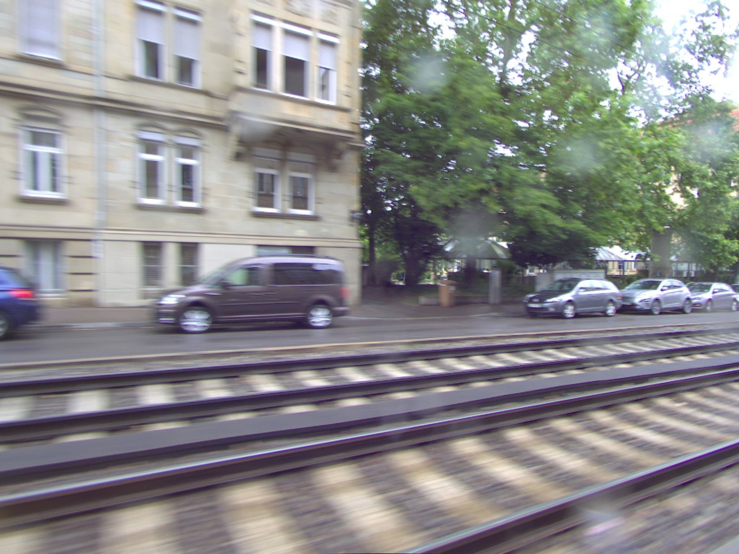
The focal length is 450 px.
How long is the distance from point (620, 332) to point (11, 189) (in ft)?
52.7

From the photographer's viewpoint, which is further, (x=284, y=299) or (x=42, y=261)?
(x=42, y=261)

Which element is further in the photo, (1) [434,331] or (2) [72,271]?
(2) [72,271]

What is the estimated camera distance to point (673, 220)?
27.5 meters

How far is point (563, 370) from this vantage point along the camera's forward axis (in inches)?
274

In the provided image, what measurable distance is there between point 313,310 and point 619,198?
15644mm

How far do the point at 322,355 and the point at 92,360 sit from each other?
305 cm

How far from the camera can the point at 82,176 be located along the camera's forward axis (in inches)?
523

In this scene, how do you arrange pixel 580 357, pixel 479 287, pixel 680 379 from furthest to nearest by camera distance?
pixel 479 287
pixel 580 357
pixel 680 379

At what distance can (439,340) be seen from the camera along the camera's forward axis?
8.80 metres

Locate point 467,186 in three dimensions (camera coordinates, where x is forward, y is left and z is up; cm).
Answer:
(1457, -317, 280)

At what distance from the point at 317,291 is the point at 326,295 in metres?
0.29

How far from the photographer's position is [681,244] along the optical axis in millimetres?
27585

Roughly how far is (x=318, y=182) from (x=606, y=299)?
473 inches

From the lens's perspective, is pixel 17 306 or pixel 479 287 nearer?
pixel 17 306

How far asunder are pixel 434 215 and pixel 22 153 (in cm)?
1200

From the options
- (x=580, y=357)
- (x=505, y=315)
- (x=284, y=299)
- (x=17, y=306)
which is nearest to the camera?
(x=580, y=357)

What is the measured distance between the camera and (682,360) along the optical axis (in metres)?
7.61

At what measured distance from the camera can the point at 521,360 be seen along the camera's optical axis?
687 cm

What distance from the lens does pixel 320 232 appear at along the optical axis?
16792mm

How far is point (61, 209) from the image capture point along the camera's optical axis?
13.1 meters

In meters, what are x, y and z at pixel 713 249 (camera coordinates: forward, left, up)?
(27.08, -21.06, 1.63)

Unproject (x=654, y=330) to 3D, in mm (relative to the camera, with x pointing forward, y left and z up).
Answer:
(11119, -7129, -1298)
